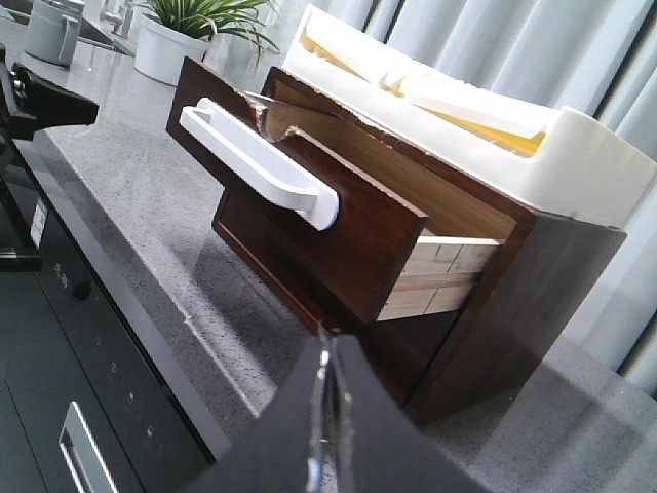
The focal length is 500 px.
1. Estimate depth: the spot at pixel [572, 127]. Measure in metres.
0.356m
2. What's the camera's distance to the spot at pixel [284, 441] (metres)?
0.073m
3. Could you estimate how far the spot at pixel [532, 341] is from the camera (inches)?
20.6in
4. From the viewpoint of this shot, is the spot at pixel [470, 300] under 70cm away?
yes
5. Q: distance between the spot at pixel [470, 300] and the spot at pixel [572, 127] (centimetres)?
14.4cm
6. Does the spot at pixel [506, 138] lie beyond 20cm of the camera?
yes
